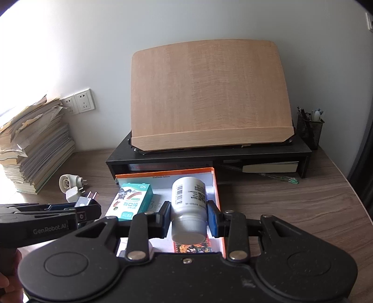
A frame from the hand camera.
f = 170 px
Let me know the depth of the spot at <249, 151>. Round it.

I'd estimate 35cm.

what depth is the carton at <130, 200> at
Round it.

34cm.

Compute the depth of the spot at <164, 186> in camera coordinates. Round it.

I'd estimate 39cm.

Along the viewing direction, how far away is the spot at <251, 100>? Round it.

36cm.

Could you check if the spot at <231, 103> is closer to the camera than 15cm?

no

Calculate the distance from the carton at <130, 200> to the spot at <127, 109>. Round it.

Approximately 35cm.

